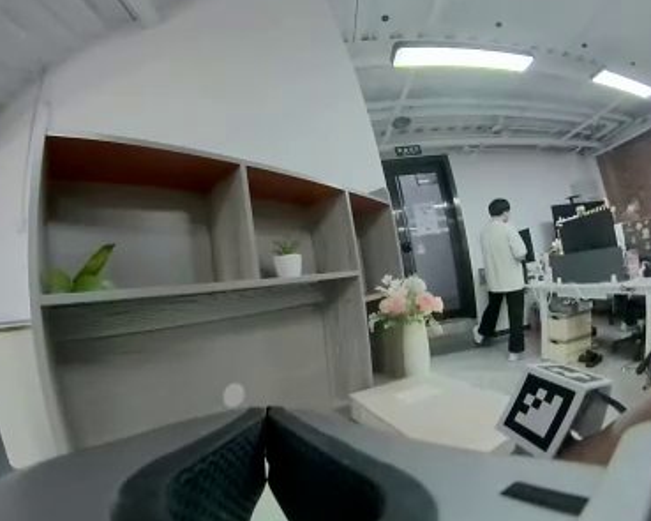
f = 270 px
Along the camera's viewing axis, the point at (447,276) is 3787 mm out.
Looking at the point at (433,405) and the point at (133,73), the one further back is the point at (133,73).
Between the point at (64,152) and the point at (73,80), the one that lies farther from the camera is the point at (73,80).
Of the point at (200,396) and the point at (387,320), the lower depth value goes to the point at (200,396).
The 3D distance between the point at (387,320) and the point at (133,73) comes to 1723 mm.
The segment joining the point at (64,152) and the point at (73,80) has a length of 1799 mm.
